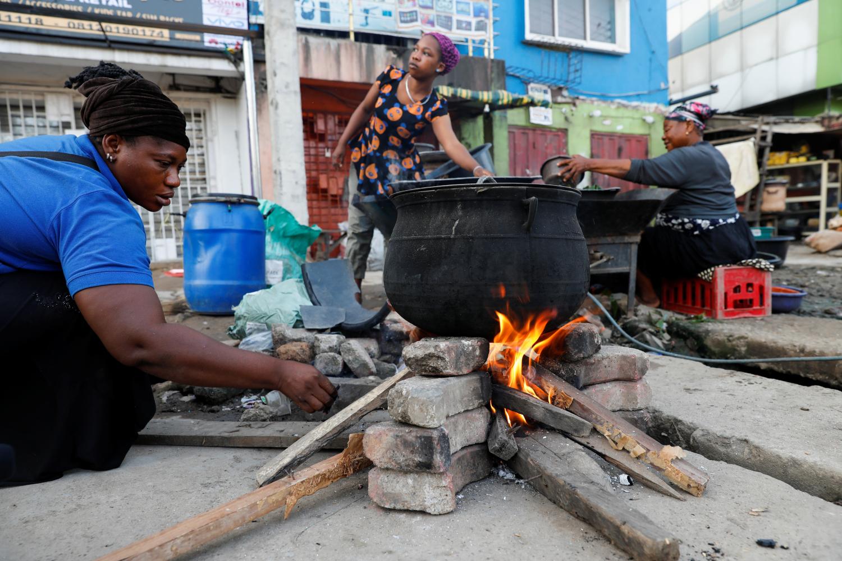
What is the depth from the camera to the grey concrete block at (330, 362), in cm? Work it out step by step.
Opposite edges: (313, 362), (344, 362)
True size across the view ≈ 16.0 cm
Apparent size = 344 - 313 = 31 px
Focal length ≈ 550 px
Distance from the camera = focal length · true size / apparent size = 550 · 16.0 / 31 = 283.9 cm
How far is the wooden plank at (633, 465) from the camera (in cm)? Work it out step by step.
Opposite edges: (585, 437), (684, 499)
True size across the view ≈ 36.4 cm
Apparent size = √((684 - 585)² + (499 - 437)²) = 117 px
Distance from the camera = focal length · true size / apparent size = 550 · 36.4 / 117 = 171.1 cm
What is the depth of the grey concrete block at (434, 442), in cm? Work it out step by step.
Opposite edges: (363, 451), (487, 433)
True size across the view ≈ 36.2 cm
Apparent size = √((487 - 363)² + (451 - 433)²) = 125 px
Distance from the camera = focal length · true size / apparent size = 550 · 36.2 / 125 = 159.3 cm
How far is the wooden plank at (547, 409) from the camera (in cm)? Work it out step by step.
Opposite edges: (491, 392), (591, 430)
True size across the view ≈ 33.9 cm
Apparent size = √((591 - 491)² + (430 - 392)²) = 107 px
Distance from the camera = focal length · true size / apparent size = 550 · 33.9 / 107 = 174.3 cm
